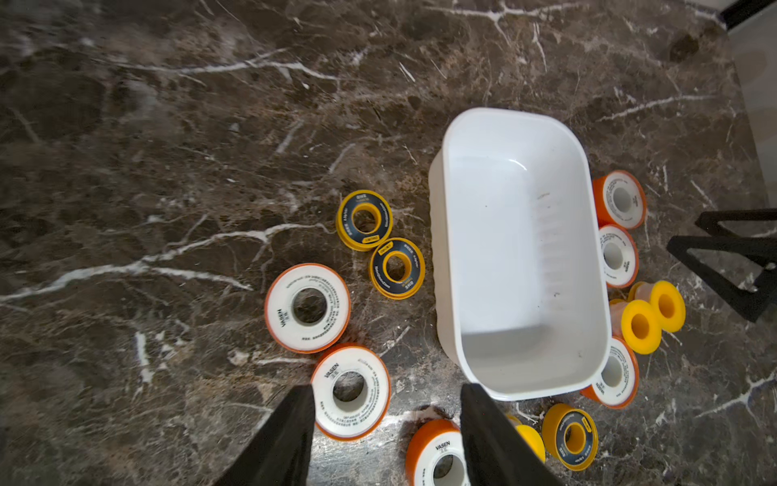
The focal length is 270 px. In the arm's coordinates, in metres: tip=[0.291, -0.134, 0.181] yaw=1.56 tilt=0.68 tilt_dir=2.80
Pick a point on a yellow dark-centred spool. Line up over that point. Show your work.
Yellow dark-centred spool: pixel (570, 436)
Spot straight below the gripper: (342, 334)
Gap right in the image ≈ 0.255 m
Gap up in the image ≈ -0.114 m
Image right, in the arm's axes = (cos(yaw), sin(yaw)) = (cos(1.56), sin(1.56)) = (0.011, 1.000)
Image up, in the arm's axes = (-sin(yaw), cos(yaw)) = (-1.000, 0.011)
Move = gap right × image right + gap up × image up = 0.255 × (0.011, 1.000) + (-0.114) × (-1.000, 0.011) = (0.117, 0.254) m
Target = tip + move = (0.291, -0.134) + (0.117, 0.254) = (0.408, 0.120) m
Length of the move = √(0.117² + 0.254²) = 0.280 m
Lined up before moving (within 0.02 m)? 0.280 ≥ 0.02, so no
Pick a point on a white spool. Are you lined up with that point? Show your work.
White spool: pixel (346, 420)
Spot straight below the gripper: (342, 334)
Gap right in the image ≈ 0.005 m
Gap up in the image ≈ -0.066 m
Image right, in the arm's axes = (cos(yaw), sin(yaw)) = (cos(1.56), sin(1.56)) = (0.011, 1.000)
Image up, in the arm's axes = (-sin(yaw), cos(yaw)) = (-1.000, 0.011)
Move = gap right × image right + gap up × image up = 0.005 × (0.011, 1.000) + (-0.066) × (-1.000, 0.011) = (0.066, 0.004) m
Target = tip + move = (0.291, -0.134) + (0.066, 0.004) = (0.357, -0.130) m
Length of the move = √(0.066² + 0.004²) = 0.066 m
Lined up (within 0.02 m)? 0.066 ≥ 0.02, so no
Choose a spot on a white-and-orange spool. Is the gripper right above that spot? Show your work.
White-and-orange spool: pixel (619, 195)
Spot straight below the gripper: (342, 334)
Gap right in the image ≈ 0.350 m
Gap up in the image ≈ 0.148 m
Image right, in the arm's axes = (cos(yaw), sin(yaw)) = (cos(1.56), sin(1.56)) = (0.011, 1.000)
Image up, in the arm's axes = (-sin(yaw), cos(yaw)) = (-1.000, 0.011)
Move = gap right × image right + gap up × image up = 0.350 × (0.011, 1.000) + 0.148 × (-1.000, 0.011) = (-0.144, 0.352) m
Target = tip + move = (0.291, -0.134) + (-0.144, 0.352) = (0.147, 0.218) m
Length of the move = √((-0.144)² + 0.352²) = 0.380 m
Lined up (within 0.02 m)? 0.380 ≥ 0.02, so no
